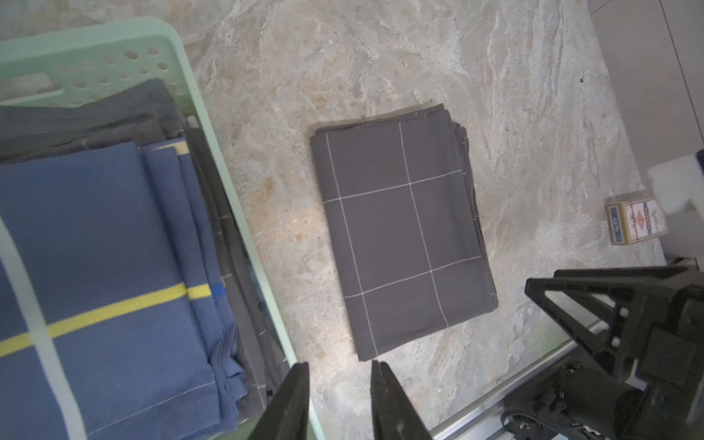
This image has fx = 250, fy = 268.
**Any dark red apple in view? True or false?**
false

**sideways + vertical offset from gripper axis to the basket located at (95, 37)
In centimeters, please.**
left 16.5 cm / up 11.9 cm

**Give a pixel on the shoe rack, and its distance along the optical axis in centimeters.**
This photo doesn't show any shoe rack.

